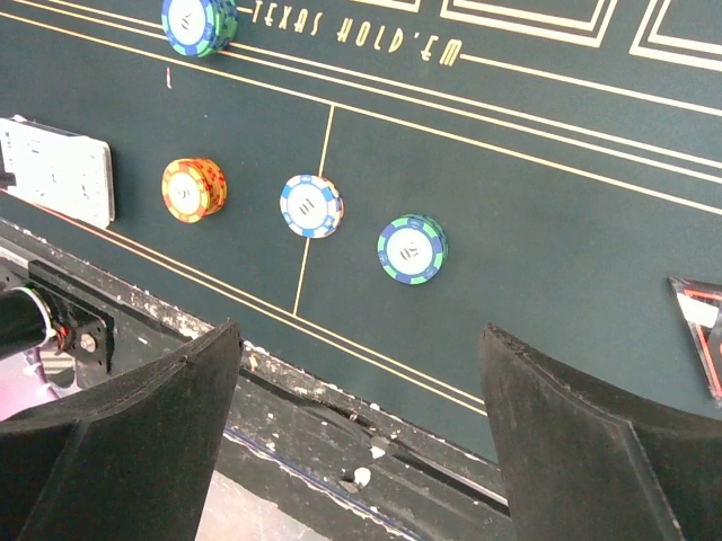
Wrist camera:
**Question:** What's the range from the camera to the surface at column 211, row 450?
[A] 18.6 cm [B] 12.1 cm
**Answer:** [B]

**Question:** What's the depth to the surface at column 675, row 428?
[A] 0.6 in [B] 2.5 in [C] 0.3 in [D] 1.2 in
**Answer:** [B]

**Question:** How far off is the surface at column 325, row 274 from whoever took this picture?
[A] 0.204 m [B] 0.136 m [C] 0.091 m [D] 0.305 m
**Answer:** [D]

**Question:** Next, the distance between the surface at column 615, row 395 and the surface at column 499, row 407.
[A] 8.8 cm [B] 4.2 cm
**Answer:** [B]

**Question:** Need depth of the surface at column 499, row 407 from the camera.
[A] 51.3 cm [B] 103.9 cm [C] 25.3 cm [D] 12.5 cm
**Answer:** [D]

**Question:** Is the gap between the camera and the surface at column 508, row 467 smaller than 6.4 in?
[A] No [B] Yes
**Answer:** [B]

